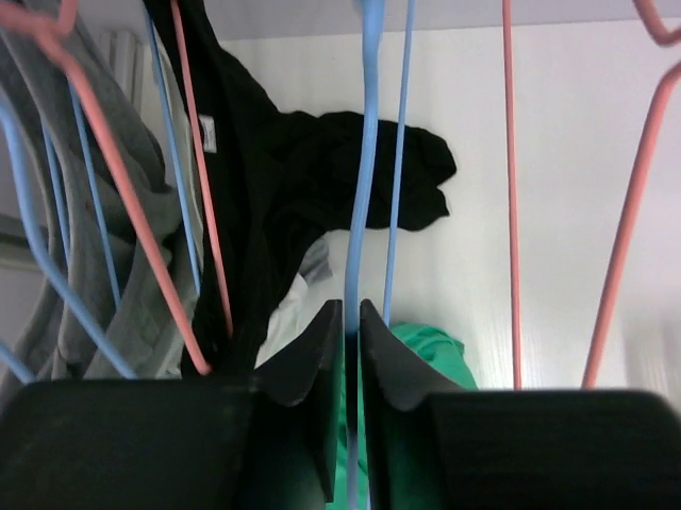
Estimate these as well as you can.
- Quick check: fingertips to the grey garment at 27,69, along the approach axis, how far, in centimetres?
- Still 13 centimetres.
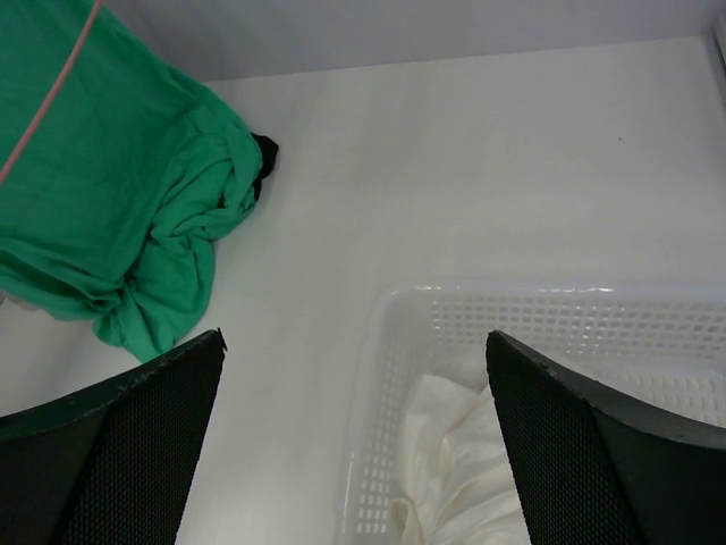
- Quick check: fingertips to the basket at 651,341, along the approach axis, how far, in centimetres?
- Still 12 centimetres.
